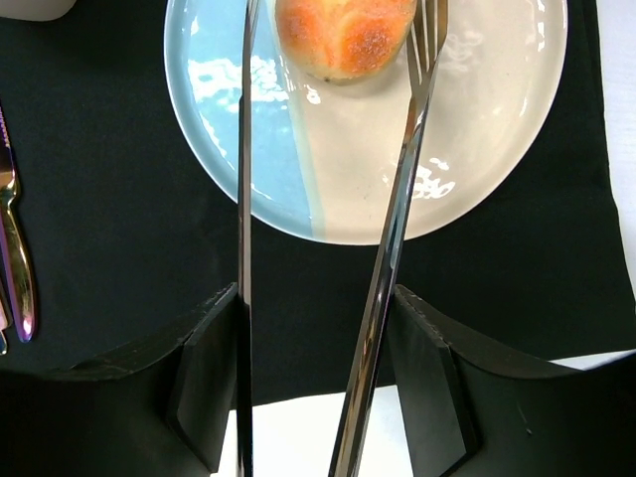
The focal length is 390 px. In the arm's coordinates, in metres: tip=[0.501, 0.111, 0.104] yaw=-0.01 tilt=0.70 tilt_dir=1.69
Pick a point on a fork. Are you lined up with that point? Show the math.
Fork: at (429, 29)
Where the gripper would land if lowered straight down: (334, 247)
Error right in the image ≈ 0.050 m
Error up in the image ≈ 0.115 m
Image right, in the arm's axes = (cos(yaw), sin(yaw)) = (cos(-0.01), sin(-0.01)) = (1.000, -0.010)
Image up, in the arm's axes = (-sin(yaw), cos(yaw)) = (0.010, 1.000)
Move = error right × image right + error up × image up = 0.050 × (1.000, -0.010) + 0.115 × (0.010, 1.000) = (0.051, 0.115) m
New position = tip + move = (0.501, 0.111) + (0.051, 0.115) = (0.552, 0.226) m
Distance to move = √(0.051² + 0.115²) = 0.126 m
Lined up (within 0.02 m)? 0.126 ≥ 0.02, so no
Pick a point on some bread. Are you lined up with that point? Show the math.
Bread: at (339, 40)
Where the gripper would land if lowered straight down: (334, 247)
Error right in the image ≈ 0.006 m
Error up in the image ≈ 0.104 m
Image right, in the arm's axes = (cos(yaw), sin(yaw)) = (cos(-0.01), sin(-0.01)) = (1.000, -0.010)
Image up, in the arm's axes = (-sin(yaw), cos(yaw)) = (0.010, 1.000)
Move = error right × image right + error up × image up = 0.006 × (1.000, -0.010) + 0.104 × (0.010, 1.000) = (0.007, 0.104) m
New position = tip + move = (0.501, 0.111) + (0.007, 0.104) = (0.508, 0.215) m
Distance to move = √(0.007² + 0.104²) = 0.104 m
Lined up (within 0.02 m)? 0.104 ≥ 0.02, so no
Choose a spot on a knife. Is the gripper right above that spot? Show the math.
Knife: at (16, 263)
Where the gripper would land if lowered straight down: (334, 247)
Error right in the image ≈ -0.215 m
Error up in the image ≈ -0.013 m
Image right, in the arm's axes = (cos(yaw), sin(yaw)) = (cos(-0.01), sin(-0.01)) = (1.000, -0.010)
Image up, in the arm's axes = (-sin(yaw), cos(yaw)) = (0.010, 1.000)
Move = error right × image right + error up × image up = -0.215 × (1.000, -0.010) + (-0.013) × (0.010, 1.000) = (-0.215, -0.011) m
New position = tip + move = (0.501, 0.111) + (-0.215, -0.011) = (0.286, 0.100) m
Distance to move = √((-0.215)² + (-0.011)²) = 0.215 m
Lined up (within 0.02 m)? 0.215 ≥ 0.02, so no
